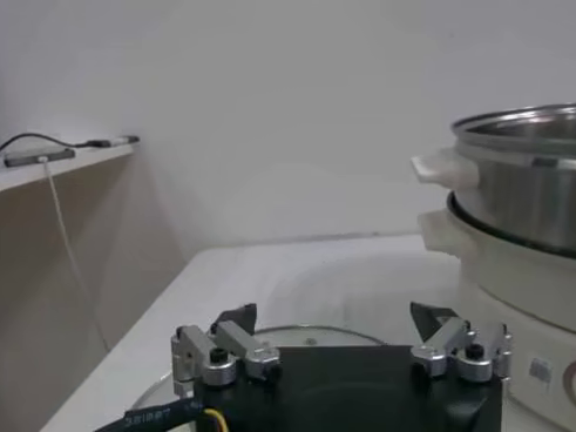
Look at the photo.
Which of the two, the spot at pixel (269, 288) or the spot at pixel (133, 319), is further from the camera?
the spot at pixel (133, 319)
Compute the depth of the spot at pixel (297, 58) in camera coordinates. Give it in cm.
approx. 62.9cm
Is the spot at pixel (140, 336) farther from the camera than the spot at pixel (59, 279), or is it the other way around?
the spot at pixel (59, 279)
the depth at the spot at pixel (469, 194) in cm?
approx. 30.3cm
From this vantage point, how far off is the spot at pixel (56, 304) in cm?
approx. 85.6cm
